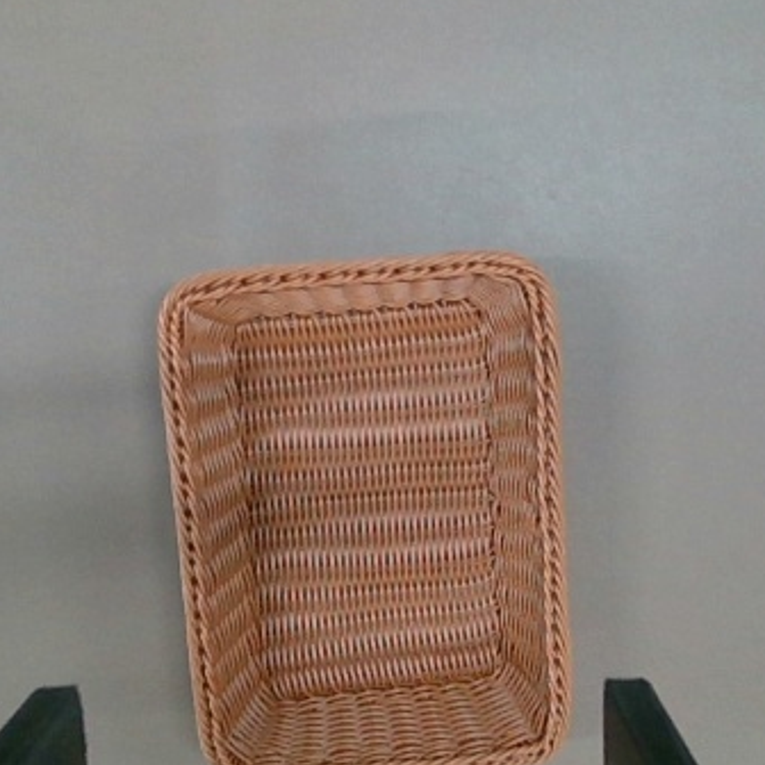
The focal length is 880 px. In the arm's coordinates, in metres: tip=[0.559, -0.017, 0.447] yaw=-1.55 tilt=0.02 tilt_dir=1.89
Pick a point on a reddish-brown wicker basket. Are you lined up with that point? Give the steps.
Reddish-brown wicker basket: at (365, 408)
Going straight down, the gripper lands at: (392, 386)
Offset right in the image ≈ -0.019 m
Offset up in the image ≈ -0.015 m
Image right, in the arm's axes = (cos(yaw), sin(yaw)) = (cos(-1.55), sin(-1.55)) = (0.021, -1.000)
Image up, in the arm's axes = (-sin(yaw), cos(yaw)) = (1.000, 0.021)
Move = offset right × image right + offset up × image up = -0.019 × (0.021, -1.000) + (-0.015) × (1.000, 0.021) = (-0.015, 0.019) m
Target = tip + move = (0.559, -0.017) + (-0.015, 0.019) = (0.544, 0.002) m
Length of the move = √((-0.015)² + 0.019²) = 0.024 m
Lined up (within 0.02 m)? 0.024 ≥ 0.02, so no
